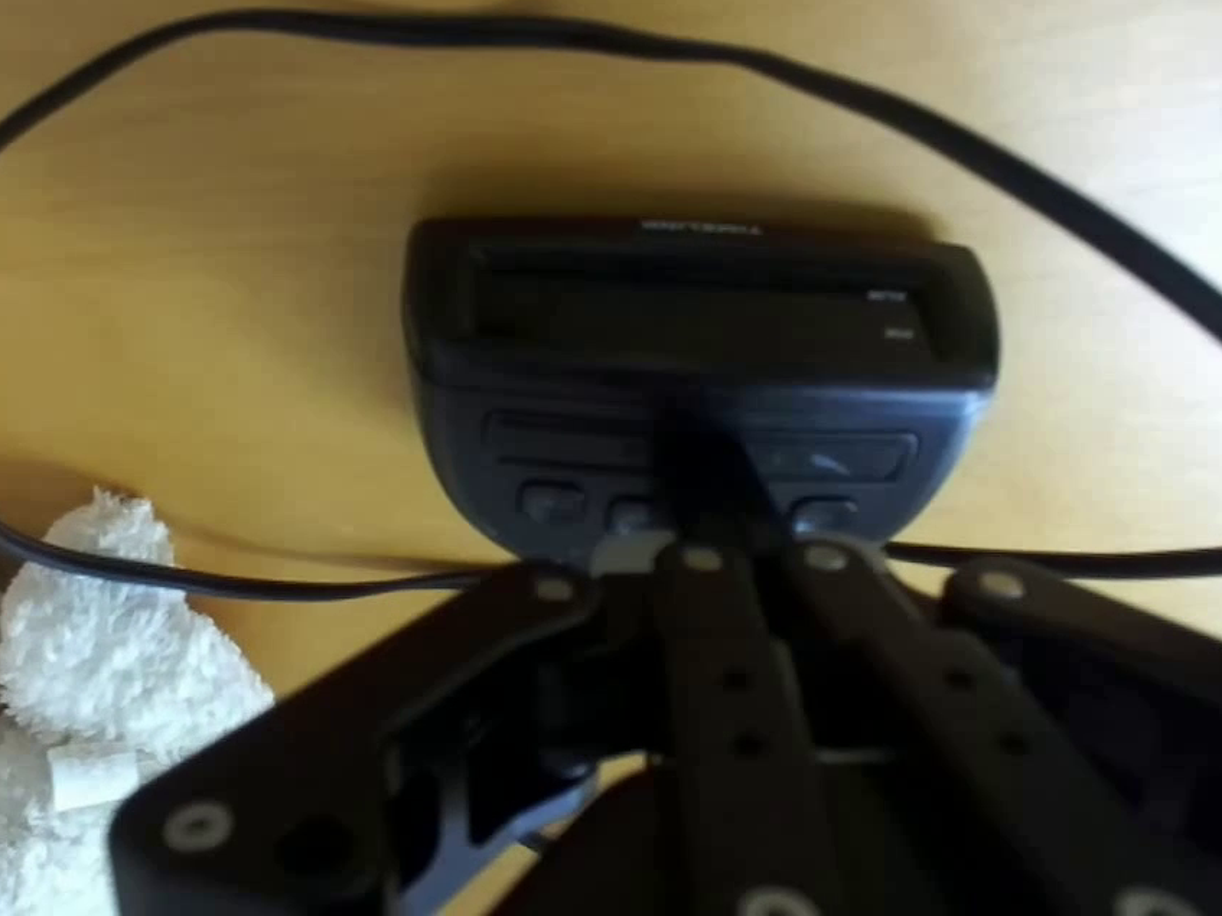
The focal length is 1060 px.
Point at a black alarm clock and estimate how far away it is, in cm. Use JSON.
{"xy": [724, 309], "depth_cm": 17.3}
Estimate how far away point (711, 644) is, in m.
0.10
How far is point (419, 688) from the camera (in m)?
0.10
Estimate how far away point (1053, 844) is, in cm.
7.4
